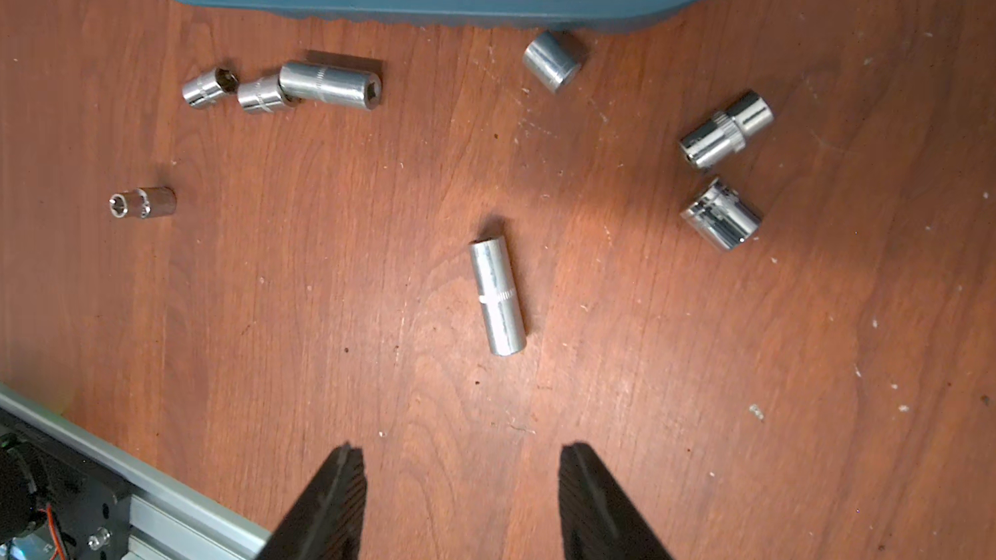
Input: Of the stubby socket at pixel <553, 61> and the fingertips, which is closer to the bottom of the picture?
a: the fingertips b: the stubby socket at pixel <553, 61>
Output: a
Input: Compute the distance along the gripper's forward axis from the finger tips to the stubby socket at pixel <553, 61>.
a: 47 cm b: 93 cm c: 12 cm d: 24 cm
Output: c
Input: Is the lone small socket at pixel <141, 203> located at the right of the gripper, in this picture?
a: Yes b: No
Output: b
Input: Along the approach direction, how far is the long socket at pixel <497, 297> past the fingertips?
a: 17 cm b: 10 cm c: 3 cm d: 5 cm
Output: b
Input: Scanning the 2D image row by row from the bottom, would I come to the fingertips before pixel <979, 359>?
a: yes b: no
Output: a
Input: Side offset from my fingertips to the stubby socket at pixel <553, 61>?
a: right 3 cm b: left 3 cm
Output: a
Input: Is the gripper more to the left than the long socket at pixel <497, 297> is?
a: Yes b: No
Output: a
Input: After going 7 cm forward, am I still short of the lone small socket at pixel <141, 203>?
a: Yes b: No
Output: a
